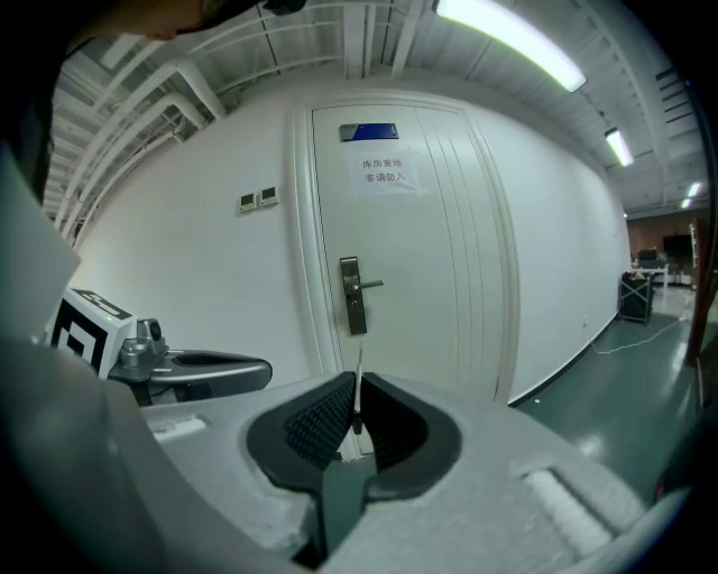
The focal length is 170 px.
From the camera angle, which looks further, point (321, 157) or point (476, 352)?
point (476, 352)

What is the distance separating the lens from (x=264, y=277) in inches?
26.86

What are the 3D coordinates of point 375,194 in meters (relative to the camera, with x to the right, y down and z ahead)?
(0.068, -0.415, 0.693)

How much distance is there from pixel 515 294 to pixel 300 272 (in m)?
1.101

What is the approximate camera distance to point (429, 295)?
728 mm

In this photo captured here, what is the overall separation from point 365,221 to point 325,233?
0.175m

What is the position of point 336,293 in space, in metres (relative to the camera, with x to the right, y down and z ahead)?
(-0.101, 0.021, 0.708)

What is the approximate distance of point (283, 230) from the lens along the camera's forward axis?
2.216 feet

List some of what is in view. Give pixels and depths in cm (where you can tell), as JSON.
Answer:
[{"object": "key", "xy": [357, 386]}, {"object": "lock plate", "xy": [355, 295], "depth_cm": 70.4}]

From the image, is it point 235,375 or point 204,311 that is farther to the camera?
point 204,311

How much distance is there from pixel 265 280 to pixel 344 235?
1.300 feet

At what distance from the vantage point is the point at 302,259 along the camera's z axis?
67.4 cm

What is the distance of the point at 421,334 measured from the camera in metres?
0.736

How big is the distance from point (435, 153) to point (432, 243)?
0.500 m

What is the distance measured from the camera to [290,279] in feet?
2.253

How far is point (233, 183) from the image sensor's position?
65.1cm

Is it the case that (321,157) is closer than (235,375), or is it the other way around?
(235,375)

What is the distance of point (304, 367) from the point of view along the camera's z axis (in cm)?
70.5
